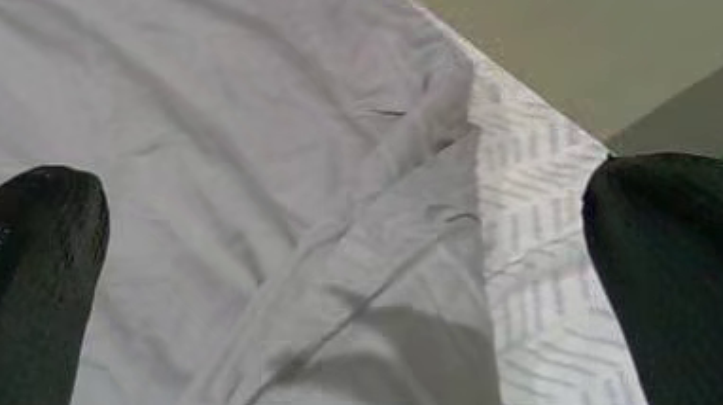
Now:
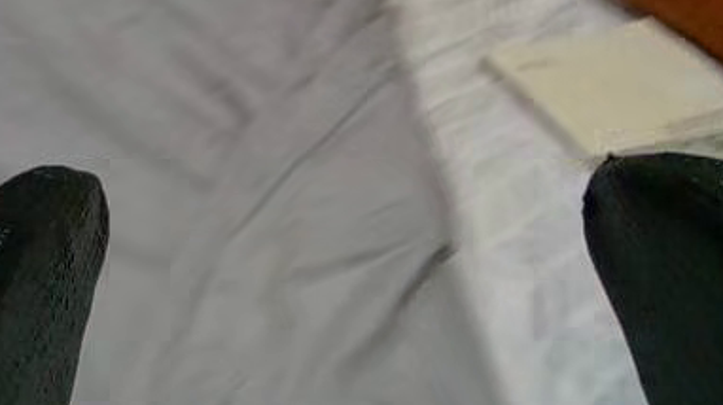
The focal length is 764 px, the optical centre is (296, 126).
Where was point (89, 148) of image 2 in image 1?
hidden
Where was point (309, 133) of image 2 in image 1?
[321, 325]
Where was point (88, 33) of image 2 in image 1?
[101, 163]
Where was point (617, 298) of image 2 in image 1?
on the gripper
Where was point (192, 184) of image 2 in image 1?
[178, 381]
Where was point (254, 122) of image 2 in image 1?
[266, 293]
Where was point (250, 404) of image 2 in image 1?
out of view
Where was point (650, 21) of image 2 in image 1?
out of view
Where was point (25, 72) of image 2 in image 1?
hidden
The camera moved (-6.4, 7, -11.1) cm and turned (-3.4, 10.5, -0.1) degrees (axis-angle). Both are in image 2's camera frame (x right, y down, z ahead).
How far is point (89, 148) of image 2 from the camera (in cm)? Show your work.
Match in image 1: hidden, so can't triangulate
Depth ≈ 50.4 cm
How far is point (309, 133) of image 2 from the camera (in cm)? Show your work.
Match in image 1: (321, 325)
Lens distortion: small
With the camera's turn undone = (321, 325) rotated by (3.4, -10.5, 0.1) degrees = (180, 279)
Parallax in y = 279 − 133 = 146 px
Pixels from centre = 279 − 126 = 153 px
Depth = (focal length × move down − pixels from centre × move ahead) / parallax = (764 × 7 − 153 × (-11.1)) / 146 = (5348 − (-1698.3)) / 146 = 7046.3 / 146 = 48.3 cm
